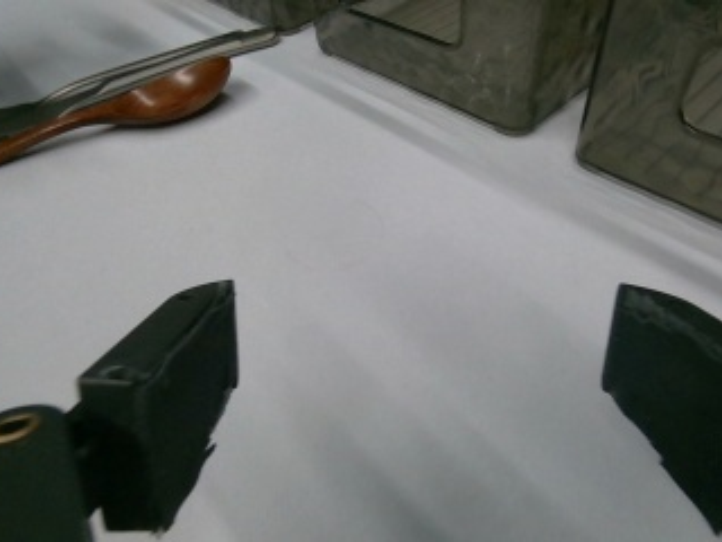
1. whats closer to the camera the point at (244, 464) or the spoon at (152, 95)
The point at (244, 464).
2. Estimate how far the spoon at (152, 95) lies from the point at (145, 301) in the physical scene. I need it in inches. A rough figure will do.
5 inches.
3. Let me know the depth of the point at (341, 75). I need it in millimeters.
266 millimeters.
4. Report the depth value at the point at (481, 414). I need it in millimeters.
134 millimeters.
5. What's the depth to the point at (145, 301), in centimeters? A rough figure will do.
18 centimeters.
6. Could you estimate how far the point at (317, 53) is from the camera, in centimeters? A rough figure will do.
29 centimeters.
